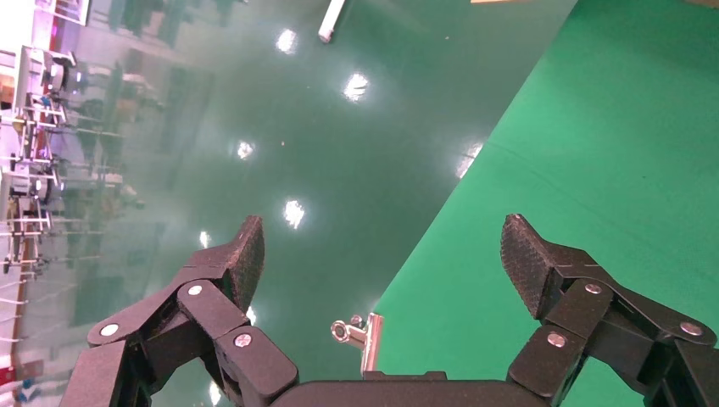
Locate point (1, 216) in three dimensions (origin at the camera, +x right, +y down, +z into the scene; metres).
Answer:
(-2.811, 0.067, 2.867)

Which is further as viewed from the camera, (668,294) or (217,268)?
(668,294)

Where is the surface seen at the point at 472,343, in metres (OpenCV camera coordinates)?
(0.110, 0.133, 0.361)

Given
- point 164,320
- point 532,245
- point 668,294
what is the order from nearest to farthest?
point 164,320 → point 532,245 → point 668,294

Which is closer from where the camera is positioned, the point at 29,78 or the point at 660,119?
the point at 660,119

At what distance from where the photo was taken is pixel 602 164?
288mm

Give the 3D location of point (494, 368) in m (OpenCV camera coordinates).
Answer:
(0.126, 0.151, 0.345)

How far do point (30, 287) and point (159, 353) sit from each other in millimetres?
4239

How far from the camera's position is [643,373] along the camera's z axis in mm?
100

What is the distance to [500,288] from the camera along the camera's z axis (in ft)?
1.123

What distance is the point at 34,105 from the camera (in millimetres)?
2912

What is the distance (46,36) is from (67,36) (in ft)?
0.438

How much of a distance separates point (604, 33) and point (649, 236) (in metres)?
0.161

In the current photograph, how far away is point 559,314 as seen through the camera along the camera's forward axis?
0.308ft

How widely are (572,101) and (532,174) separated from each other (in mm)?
67

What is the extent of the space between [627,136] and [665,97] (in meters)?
0.033

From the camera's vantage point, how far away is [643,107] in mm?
270

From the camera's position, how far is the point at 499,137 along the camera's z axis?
0.347 meters

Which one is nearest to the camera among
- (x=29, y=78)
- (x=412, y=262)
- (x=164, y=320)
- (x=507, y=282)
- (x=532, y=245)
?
(x=164, y=320)

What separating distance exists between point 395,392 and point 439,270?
1.073ft

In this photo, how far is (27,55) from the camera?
285.2 cm

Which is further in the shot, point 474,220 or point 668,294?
point 474,220

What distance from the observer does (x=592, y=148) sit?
0.293 m
